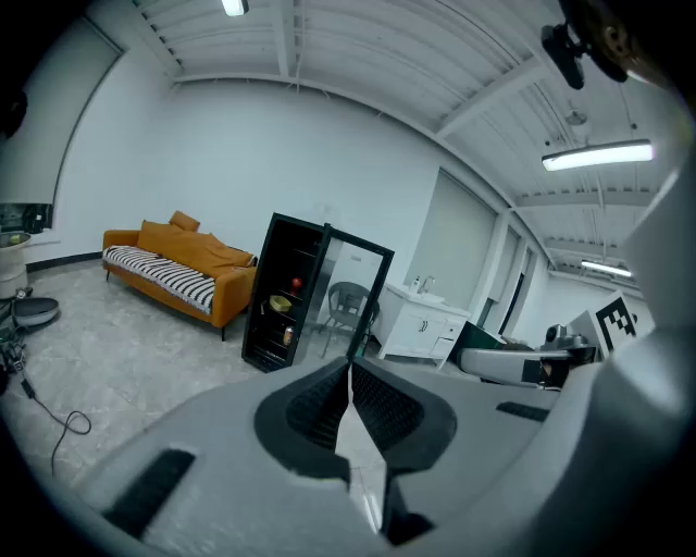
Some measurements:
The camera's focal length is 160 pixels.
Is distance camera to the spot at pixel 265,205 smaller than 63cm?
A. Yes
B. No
B
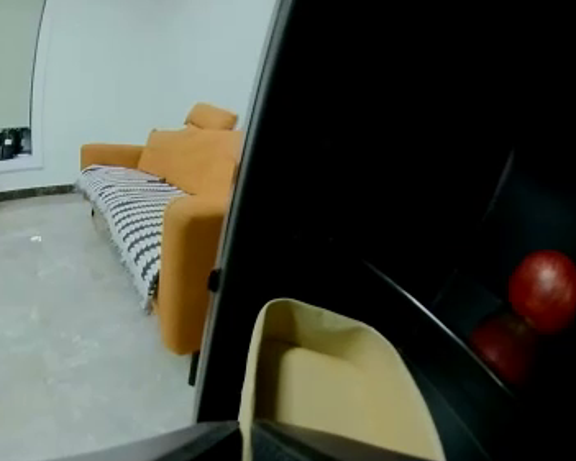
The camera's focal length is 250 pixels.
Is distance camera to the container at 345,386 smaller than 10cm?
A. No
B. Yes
A
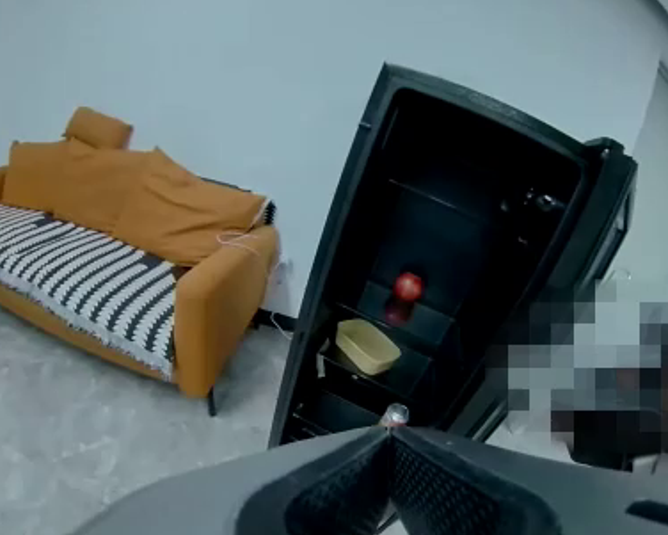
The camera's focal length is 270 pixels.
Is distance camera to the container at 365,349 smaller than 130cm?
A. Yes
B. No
A
